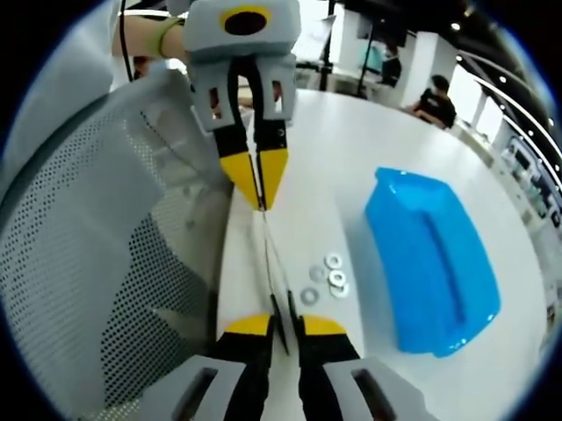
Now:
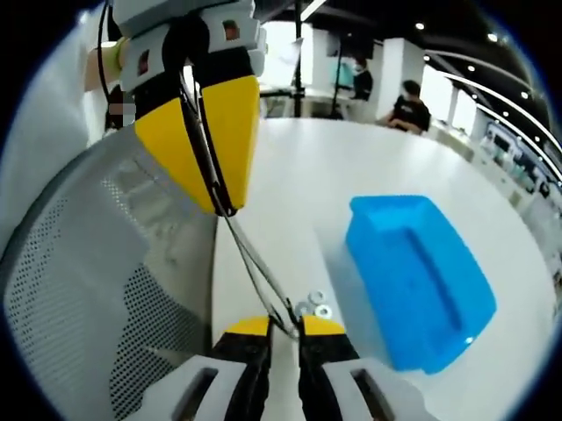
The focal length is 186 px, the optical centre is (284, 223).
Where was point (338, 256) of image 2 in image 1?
[357, 222]
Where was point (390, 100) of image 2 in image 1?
[417, 91]
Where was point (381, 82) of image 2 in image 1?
[410, 72]
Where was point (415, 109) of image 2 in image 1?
[441, 104]
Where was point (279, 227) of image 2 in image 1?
[300, 189]
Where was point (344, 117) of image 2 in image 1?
[369, 98]
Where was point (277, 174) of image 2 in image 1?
[301, 139]
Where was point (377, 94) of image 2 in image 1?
[404, 82]
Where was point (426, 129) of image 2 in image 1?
[450, 126]
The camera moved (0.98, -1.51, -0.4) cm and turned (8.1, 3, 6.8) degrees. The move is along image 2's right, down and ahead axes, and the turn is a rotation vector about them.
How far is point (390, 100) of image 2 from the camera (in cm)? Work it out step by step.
Match in image 1: (417, 91)
Lens distortion: too large to triangulate
Depth: about 255.0 cm
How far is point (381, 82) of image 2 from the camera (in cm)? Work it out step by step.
Match in image 1: (410, 72)
Lens distortion: too large to triangulate
Depth: about 256.9 cm
